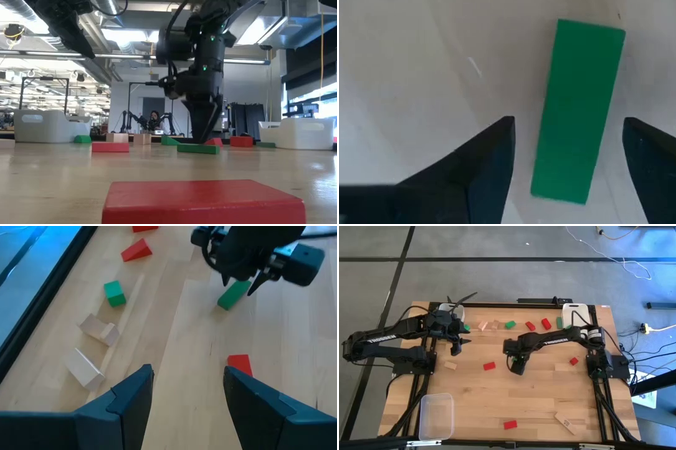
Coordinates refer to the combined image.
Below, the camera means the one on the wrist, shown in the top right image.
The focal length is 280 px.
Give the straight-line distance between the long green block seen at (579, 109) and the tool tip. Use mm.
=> 10
